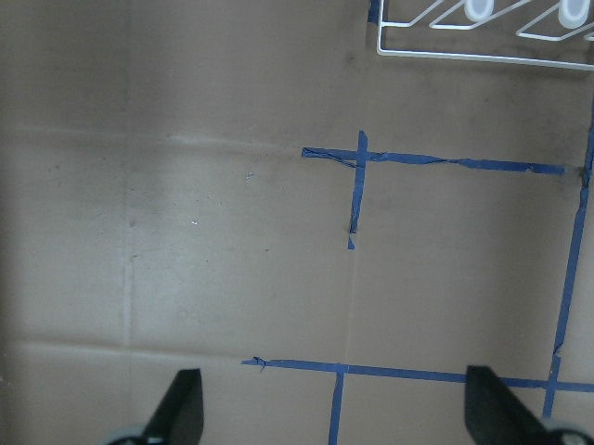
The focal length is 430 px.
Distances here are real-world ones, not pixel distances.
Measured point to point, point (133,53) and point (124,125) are 76 millimeters apart.
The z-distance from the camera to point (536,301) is 475 millimeters.
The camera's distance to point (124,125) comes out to 463 millimeters.
